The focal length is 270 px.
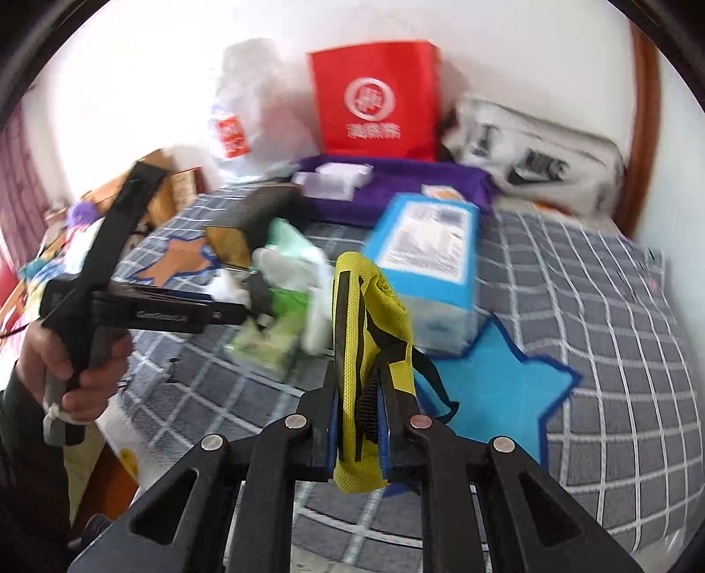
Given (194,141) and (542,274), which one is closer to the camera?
(542,274)

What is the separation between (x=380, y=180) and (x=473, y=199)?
180 mm

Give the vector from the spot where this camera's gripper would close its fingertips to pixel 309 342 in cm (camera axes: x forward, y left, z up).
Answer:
(6.8, 3.8, 0.5)

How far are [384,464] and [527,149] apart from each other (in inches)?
19.55

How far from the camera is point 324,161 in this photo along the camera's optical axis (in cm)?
50.4

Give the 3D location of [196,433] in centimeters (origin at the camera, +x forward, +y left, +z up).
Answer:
(16.6, 12.7, -10.4)

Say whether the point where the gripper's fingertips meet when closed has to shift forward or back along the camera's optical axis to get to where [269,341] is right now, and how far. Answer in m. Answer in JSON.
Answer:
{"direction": "forward", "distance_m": 0.067}

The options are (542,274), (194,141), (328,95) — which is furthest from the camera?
(194,141)

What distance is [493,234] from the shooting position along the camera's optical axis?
1.050ft

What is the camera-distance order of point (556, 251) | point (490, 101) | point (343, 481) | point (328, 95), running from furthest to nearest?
point (328, 95) → point (490, 101) → point (556, 251) → point (343, 481)

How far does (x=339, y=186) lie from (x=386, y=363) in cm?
38.2

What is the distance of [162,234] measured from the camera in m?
0.421

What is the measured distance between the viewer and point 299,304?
0.219m

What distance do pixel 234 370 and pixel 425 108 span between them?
48.6 centimetres

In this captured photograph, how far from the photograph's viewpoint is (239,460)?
0.062 meters

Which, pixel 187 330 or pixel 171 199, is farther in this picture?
pixel 171 199

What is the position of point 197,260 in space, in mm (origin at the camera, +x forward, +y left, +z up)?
(338, 231, 57)

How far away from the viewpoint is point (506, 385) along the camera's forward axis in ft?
0.567

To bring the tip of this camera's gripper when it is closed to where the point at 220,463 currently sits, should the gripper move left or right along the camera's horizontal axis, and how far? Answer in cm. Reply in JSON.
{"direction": "left", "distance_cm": 3.7}

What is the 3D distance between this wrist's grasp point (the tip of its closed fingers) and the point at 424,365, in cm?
5.1

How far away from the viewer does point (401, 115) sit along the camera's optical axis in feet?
1.322

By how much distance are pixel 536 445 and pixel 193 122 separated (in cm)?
108.4

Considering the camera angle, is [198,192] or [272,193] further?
[198,192]

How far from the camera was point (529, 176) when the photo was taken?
1.198 ft

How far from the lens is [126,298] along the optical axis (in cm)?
11.4

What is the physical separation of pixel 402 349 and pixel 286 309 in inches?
4.94

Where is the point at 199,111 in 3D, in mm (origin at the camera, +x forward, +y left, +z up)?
(602, 509, 606)
